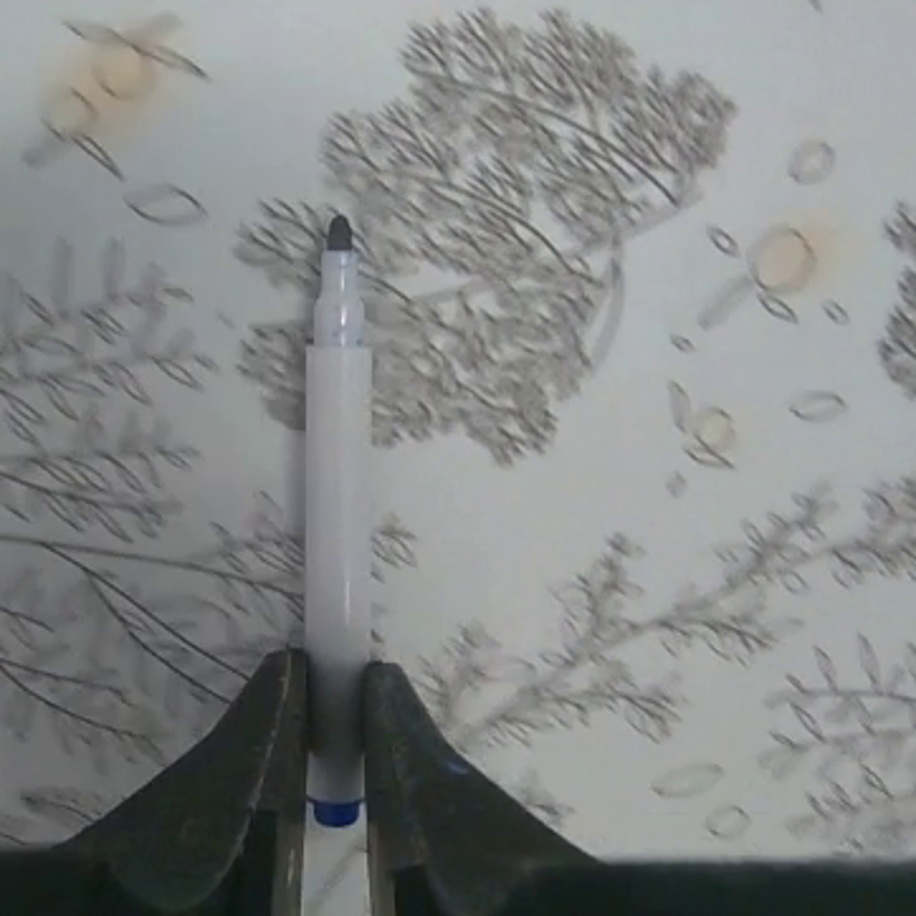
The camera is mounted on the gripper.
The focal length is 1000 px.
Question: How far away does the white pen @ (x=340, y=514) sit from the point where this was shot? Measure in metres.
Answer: 0.141

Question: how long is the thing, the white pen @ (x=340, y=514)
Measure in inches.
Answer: 3.5

